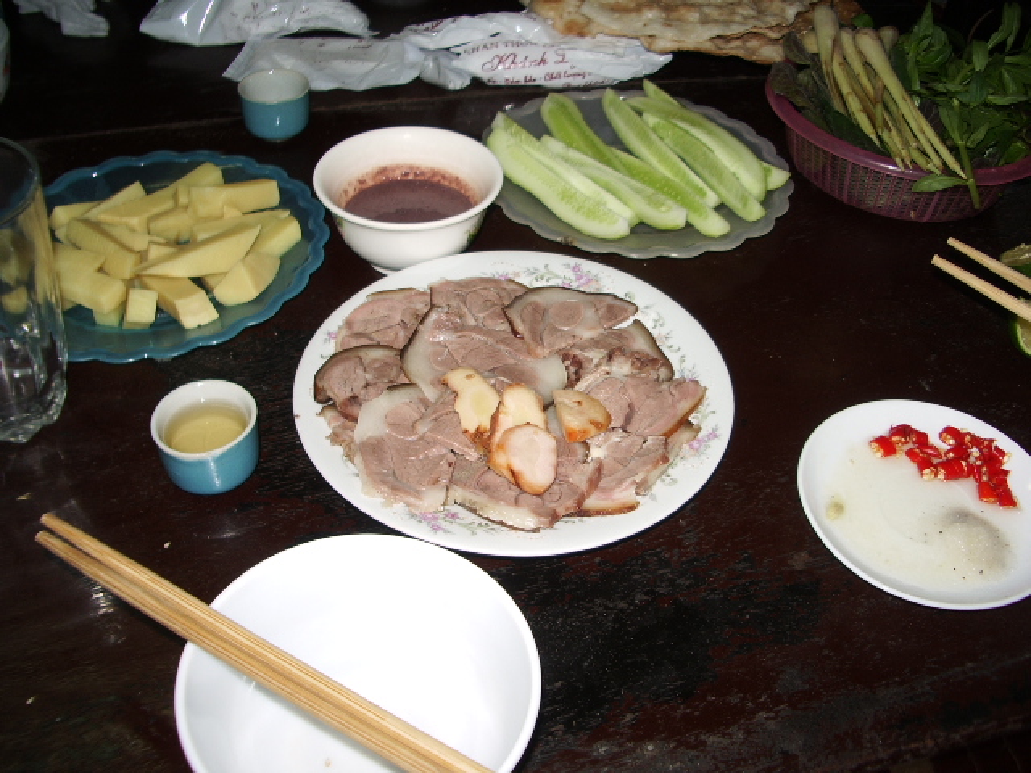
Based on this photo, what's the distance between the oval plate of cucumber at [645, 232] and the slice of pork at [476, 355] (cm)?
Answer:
18.5cm.
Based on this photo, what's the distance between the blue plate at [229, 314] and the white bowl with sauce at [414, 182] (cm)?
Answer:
16.0cm.
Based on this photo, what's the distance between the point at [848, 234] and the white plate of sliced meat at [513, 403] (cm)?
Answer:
32.9cm.
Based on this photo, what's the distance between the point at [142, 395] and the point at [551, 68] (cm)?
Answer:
43.3cm.
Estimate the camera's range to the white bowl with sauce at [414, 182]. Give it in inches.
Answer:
32.2in.
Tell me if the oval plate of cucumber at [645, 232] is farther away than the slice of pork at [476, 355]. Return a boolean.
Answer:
True
